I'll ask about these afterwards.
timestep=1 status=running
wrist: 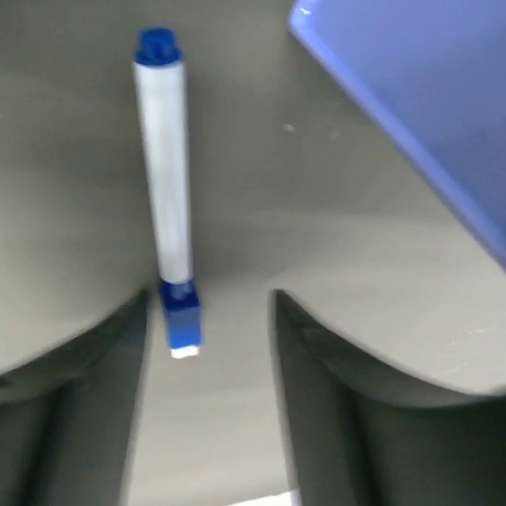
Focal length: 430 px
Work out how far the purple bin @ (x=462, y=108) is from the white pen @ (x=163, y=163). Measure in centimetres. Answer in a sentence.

The distance separating the purple bin @ (x=462, y=108) and the white pen @ (x=163, y=163) is roughly 6.7cm.

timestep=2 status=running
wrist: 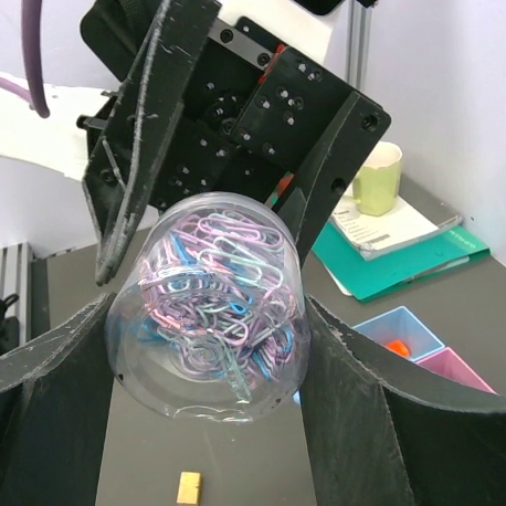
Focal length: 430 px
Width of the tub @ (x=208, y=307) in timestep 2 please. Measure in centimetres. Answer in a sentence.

The tub @ (x=208, y=307) in timestep 2 is approximately 5.2cm in width.

